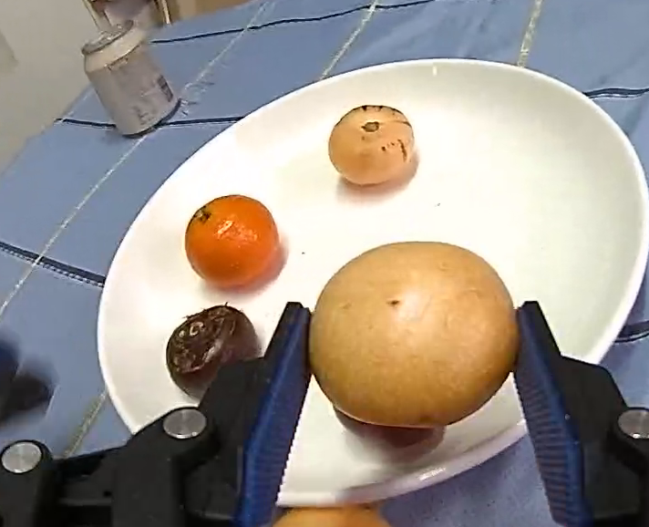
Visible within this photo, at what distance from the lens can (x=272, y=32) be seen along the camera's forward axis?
0.527 metres

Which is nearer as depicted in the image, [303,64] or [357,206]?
[357,206]

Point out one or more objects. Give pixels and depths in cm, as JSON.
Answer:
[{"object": "pale peach fruit", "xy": [374, 147], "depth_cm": 27.3}, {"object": "drink can", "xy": [129, 78], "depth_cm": 43.7}, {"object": "dark brown fruit", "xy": [211, 350], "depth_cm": 22.7}, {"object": "large tan round fruit", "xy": [415, 332], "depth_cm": 10.2}, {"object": "orange mandarin", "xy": [230, 241], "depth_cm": 25.8}, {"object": "white plate", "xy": [547, 163], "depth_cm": 24.8}]

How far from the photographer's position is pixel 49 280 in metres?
0.370

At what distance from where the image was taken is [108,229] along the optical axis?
1.263 feet

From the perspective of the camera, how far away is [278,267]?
0.282 metres

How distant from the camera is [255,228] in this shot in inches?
10.29

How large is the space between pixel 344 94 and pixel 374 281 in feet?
0.802

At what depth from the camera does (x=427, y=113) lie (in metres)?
0.308

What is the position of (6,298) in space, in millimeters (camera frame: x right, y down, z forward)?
(-241, 34, 376)

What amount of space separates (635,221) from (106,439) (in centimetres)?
25.6

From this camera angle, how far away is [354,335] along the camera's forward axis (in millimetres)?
105

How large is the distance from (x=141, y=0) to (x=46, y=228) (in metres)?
1.339

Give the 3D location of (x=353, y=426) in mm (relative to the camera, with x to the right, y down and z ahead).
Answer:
(9, 61, 204)

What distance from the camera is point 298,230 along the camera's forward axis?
0.297 meters

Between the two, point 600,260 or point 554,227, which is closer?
point 600,260

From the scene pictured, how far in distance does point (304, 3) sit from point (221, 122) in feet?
0.697

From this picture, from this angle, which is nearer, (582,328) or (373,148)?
(582,328)
